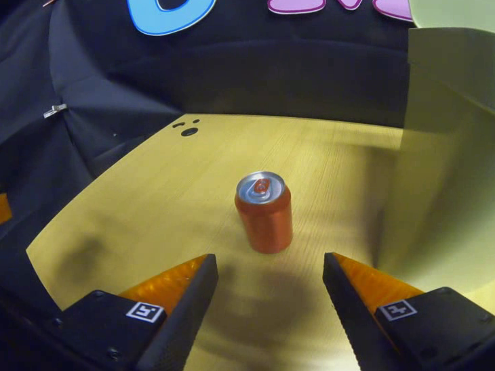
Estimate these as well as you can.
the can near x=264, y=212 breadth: 6 centimeters.
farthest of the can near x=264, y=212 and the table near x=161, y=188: The table.
